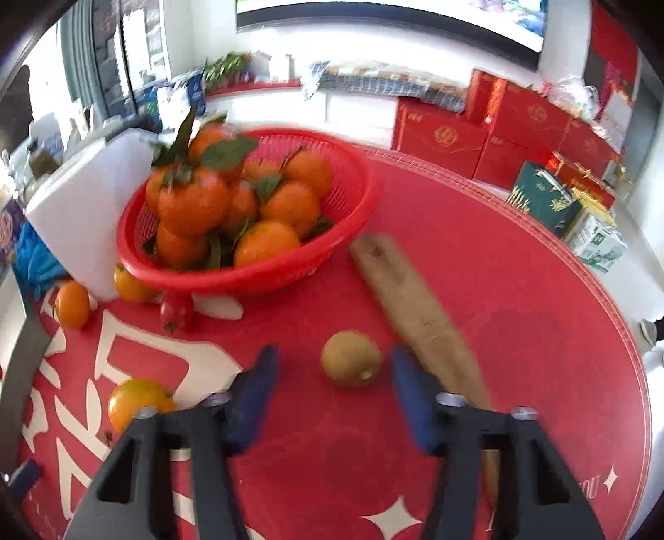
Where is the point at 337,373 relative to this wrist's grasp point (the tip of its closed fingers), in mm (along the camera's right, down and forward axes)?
(0, 3, -20)

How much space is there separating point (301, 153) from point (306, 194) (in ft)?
0.13

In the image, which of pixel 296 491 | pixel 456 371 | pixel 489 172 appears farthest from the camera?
pixel 489 172

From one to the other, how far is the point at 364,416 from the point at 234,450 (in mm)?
67

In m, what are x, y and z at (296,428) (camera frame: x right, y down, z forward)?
(-0.018, 0.068, 0.107)

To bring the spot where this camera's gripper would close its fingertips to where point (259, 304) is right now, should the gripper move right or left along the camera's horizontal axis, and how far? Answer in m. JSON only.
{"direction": "left", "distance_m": 0.045}

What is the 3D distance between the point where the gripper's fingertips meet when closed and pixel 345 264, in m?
0.06

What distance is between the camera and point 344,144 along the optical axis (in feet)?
0.55

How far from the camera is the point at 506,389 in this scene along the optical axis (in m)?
0.12

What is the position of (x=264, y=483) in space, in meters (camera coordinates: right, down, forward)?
(-0.032, 0.092, 0.089)

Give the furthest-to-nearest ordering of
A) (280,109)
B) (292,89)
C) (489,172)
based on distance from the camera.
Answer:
(280,109), (292,89), (489,172)

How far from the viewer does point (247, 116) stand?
1.27 m

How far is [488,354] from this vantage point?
0.424ft

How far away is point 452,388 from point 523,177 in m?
1.16

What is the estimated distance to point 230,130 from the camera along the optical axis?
0.13m

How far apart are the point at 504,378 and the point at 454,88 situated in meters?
1.44

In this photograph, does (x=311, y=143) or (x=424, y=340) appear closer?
(x=424, y=340)

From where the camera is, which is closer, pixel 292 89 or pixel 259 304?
pixel 259 304

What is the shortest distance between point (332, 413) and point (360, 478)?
0.04 meters

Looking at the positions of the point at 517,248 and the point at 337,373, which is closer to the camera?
the point at 337,373

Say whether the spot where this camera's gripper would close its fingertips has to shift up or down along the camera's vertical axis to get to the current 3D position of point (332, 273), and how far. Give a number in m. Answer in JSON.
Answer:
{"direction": "up", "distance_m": 0.044}

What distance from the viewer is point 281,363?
0.414ft

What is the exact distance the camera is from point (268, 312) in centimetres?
14.3

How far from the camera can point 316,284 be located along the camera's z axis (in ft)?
0.51

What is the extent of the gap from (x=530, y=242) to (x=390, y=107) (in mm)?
1260

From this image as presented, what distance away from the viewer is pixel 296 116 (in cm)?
124.4

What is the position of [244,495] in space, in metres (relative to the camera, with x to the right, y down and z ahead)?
(-0.042, 0.098, 0.084)
